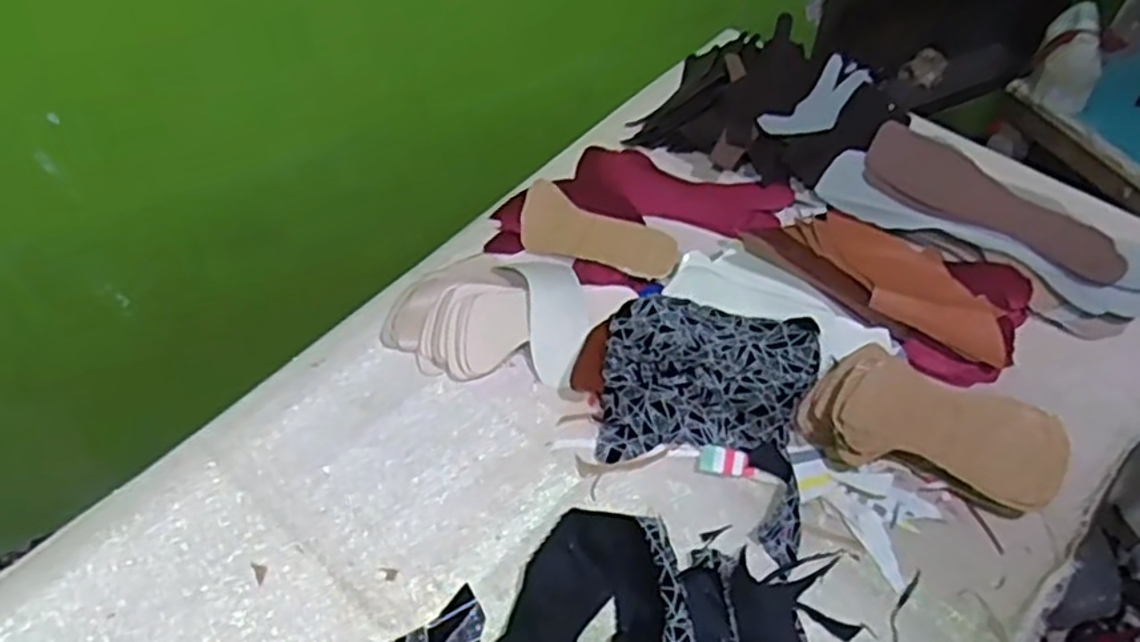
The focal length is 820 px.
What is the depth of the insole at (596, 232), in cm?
81.2
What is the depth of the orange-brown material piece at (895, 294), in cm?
76.2
